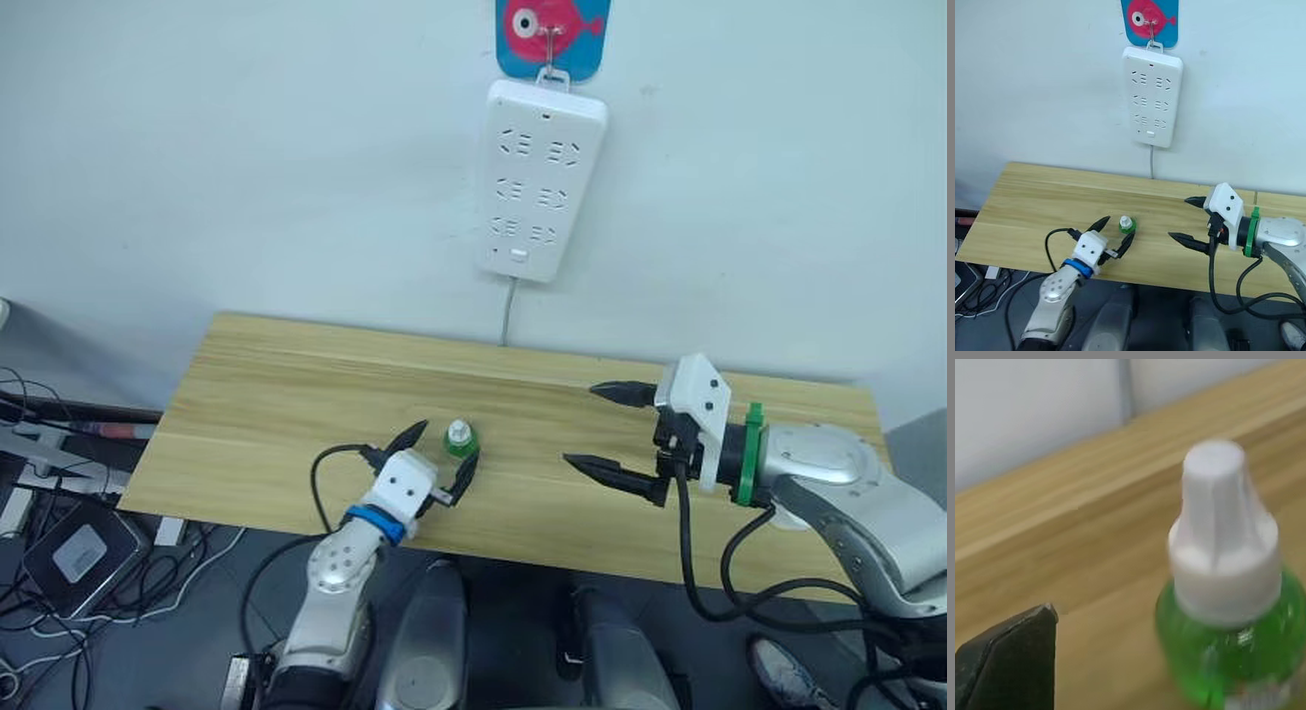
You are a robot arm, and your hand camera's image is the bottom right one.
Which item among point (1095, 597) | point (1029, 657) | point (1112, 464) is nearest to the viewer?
point (1029, 657)

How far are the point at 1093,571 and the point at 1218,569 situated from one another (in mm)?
90

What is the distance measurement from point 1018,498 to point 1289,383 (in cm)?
16.2

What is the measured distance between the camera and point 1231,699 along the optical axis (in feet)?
0.383

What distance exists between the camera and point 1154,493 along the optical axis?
22.0cm

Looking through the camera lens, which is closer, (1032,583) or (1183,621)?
(1183,621)

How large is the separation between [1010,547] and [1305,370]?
0.647ft

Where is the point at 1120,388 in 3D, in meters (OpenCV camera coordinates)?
(-0.005, -0.080, 0.267)

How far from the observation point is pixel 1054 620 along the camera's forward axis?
4.17 inches

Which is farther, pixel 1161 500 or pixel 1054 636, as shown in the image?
pixel 1161 500

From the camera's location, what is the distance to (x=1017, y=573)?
0.189m

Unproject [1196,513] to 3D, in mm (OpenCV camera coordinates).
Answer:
(13, -4, 93)

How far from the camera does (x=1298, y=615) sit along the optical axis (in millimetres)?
114

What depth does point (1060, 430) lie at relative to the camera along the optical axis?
264mm

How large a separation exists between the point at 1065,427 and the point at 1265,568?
189 mm

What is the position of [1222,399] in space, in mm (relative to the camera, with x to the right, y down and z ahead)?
(52, -76, 269)

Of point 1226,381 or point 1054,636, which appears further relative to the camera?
point 1226,381

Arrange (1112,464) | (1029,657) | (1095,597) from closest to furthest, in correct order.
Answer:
1. (1029,657)
2. (1095,597)
3. (1112,464)

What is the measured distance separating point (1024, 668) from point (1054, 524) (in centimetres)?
12.6

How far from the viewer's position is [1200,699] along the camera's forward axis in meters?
0.122

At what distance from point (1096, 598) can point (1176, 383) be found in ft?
0.522

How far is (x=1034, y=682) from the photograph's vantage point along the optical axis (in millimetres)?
90

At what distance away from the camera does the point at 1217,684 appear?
0.115m
